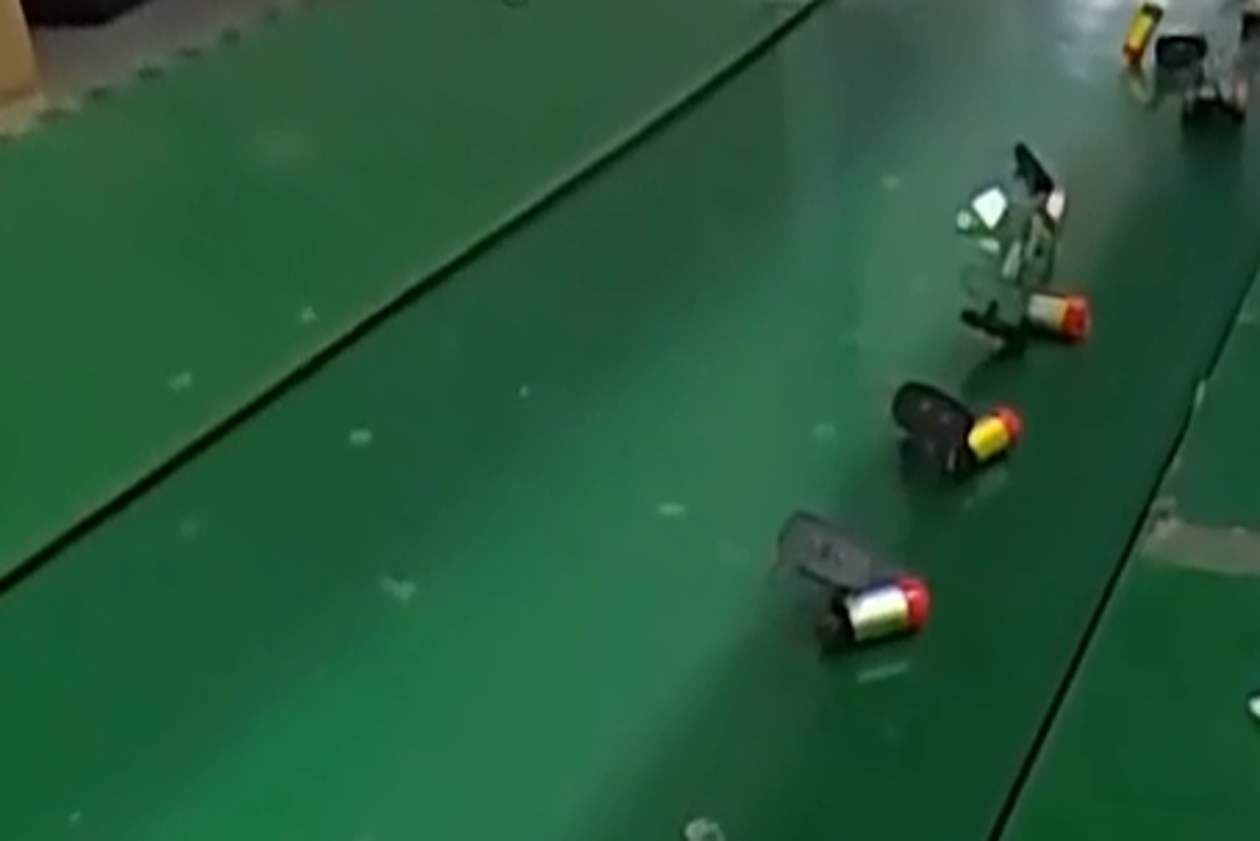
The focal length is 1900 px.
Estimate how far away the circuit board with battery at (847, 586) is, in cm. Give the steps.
Edges: (779, 534), (926, 625)
True size: about 5.8 cm
Apparent size = sqrt((926 - 779)^2 + (625 - 534)^2) = 173 px
Distance from the camera = focal length * true size / apparent size = 1900 * 5.8 / 173 = 63.7 cm
